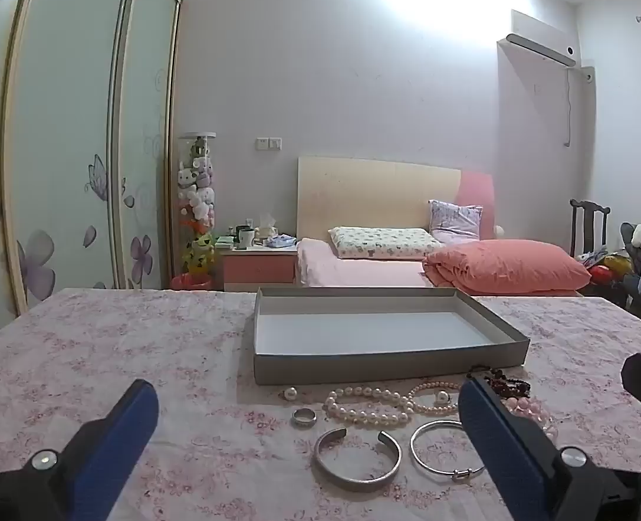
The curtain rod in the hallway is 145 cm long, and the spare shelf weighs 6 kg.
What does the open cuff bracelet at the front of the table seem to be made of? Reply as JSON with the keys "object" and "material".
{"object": "open cuff bracelet", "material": "silver-coloured metal"}
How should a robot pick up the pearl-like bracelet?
Grip a few beads gently and lift slowly so that the string isn't pulled hard or snagged on the jewellery beside it.
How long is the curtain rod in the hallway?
The curtain rod in the hallway is 145 cm long.
Work out whether the shallow grey box at (388,362) or the surface at (331,136) is the more distant one. Return JSON.
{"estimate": "surface at (331,136)"}
What's the camera's distance to the surface at (120,298) (centimeters)? Return JSON.
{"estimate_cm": 55}
Which object has the greater depth, the loose pearl at (291,393) or the sliding wardrobe at (17,163)? Return JSON.
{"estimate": "sliding wardrobe"}
what is distance of the silver cuff at (357,474) to the camera
(in centimeters) Return JSON.
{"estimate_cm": 23}
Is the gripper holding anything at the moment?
No, its jaws are open and not holding anything.
